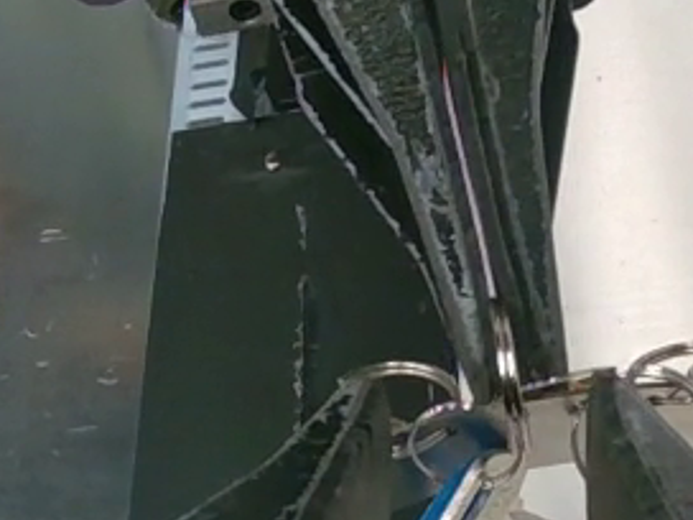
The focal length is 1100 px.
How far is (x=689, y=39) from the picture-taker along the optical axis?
1.539 feet

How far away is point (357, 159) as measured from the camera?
20.0 centimetres

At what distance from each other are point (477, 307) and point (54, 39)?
17.77 inches

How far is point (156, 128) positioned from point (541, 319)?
1.259ft

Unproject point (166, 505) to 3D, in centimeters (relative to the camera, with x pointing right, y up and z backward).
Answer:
(-6.5, -9.1, -42.0)

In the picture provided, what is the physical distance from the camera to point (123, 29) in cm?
55.7

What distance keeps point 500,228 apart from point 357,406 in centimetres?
4.0

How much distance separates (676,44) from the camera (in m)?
0.469

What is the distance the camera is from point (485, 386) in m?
0.160

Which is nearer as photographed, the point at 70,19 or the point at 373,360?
the point at 373,360

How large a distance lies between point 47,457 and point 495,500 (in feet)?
1.028

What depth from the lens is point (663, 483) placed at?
0.330 feet

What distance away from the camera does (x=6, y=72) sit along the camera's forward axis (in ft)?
1.841

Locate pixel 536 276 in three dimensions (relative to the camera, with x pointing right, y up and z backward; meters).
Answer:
(0.028, -0.002, -0.159)

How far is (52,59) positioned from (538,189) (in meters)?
0.443

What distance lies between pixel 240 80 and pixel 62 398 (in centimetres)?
16.3

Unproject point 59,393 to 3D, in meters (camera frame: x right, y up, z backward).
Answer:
(-0.112, -0.054, -0.459)

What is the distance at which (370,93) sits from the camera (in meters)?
0.160

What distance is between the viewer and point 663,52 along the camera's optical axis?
0.468m
